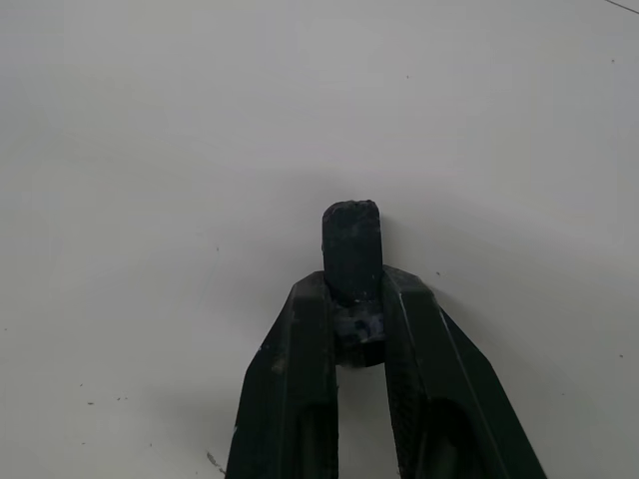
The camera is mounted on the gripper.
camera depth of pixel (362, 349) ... 8.3 cm
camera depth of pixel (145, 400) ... 10.2 cm
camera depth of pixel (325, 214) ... 9.8 cm
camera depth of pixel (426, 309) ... 7.2 cm
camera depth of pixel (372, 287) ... 9.0 cm
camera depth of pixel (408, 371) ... 6.7 cm
